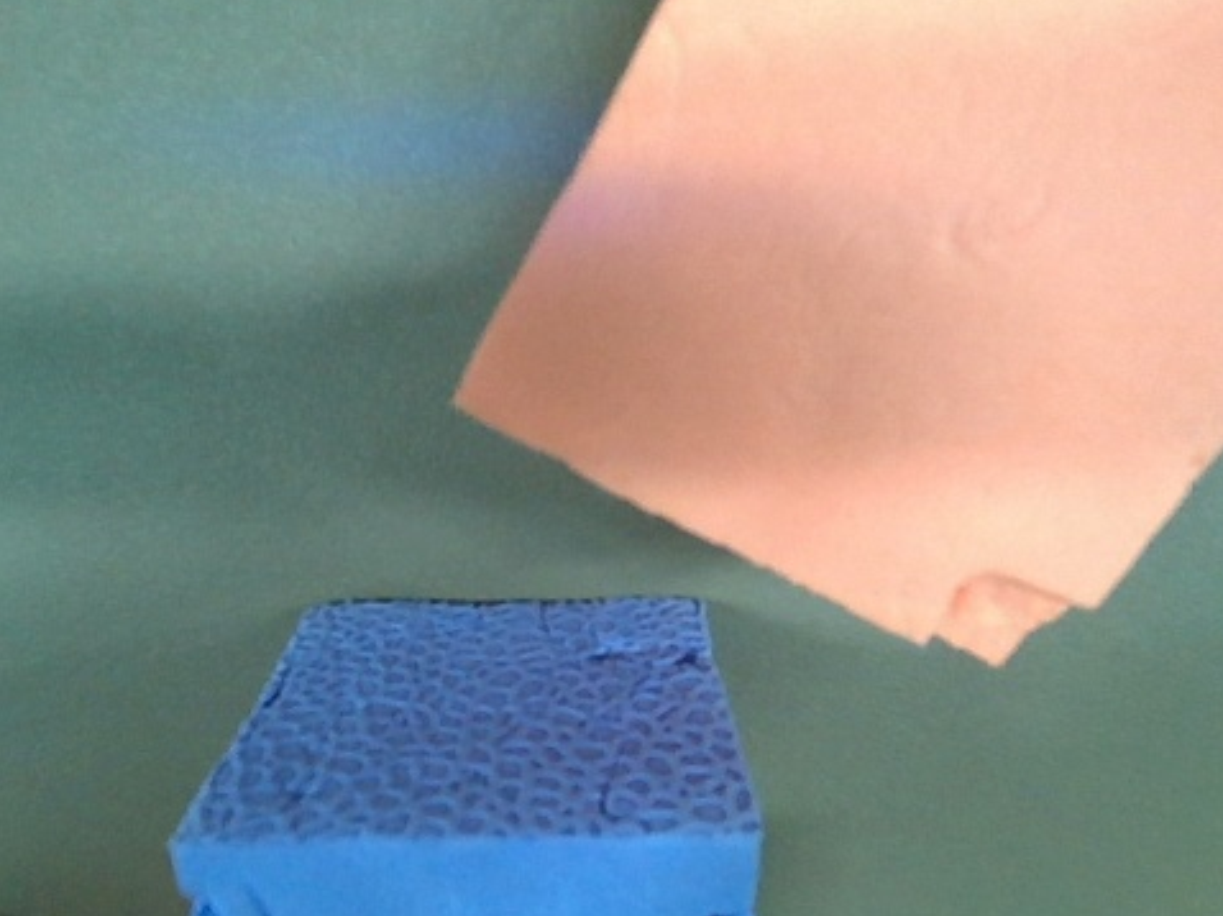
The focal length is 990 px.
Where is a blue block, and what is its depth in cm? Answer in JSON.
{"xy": [469, 853], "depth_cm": 9.7}
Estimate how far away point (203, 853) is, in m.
0.10
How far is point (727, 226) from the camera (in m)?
0.08
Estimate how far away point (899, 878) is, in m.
0.17
